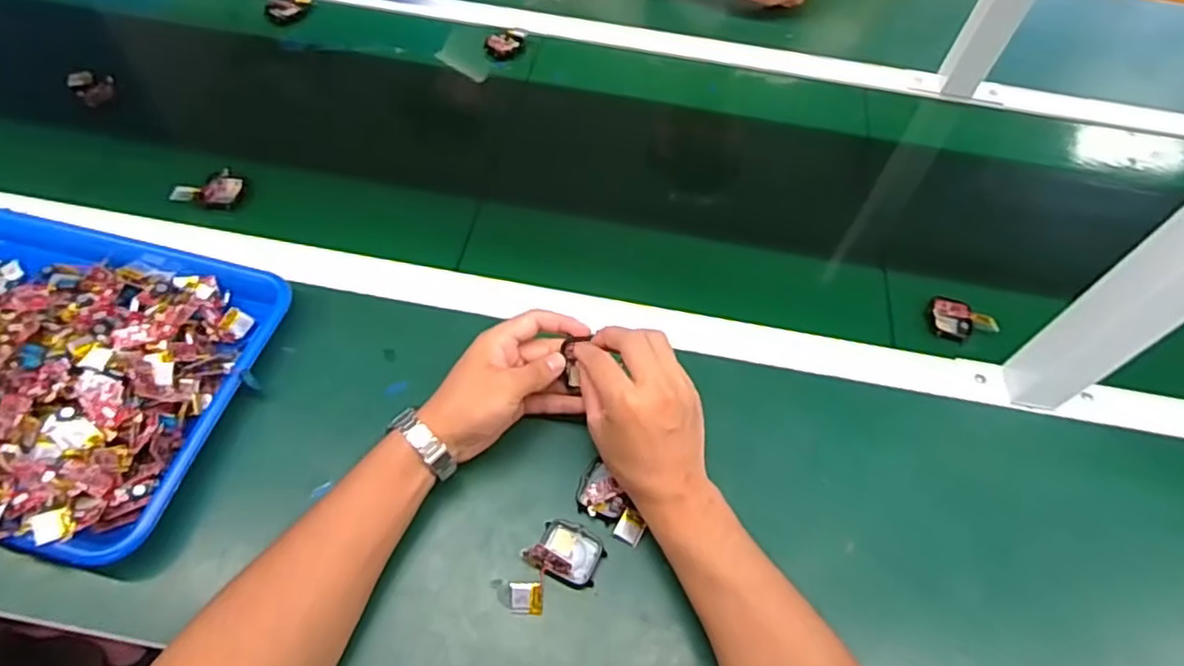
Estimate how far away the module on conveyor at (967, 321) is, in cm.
60.9
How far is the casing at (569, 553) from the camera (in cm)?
47.0
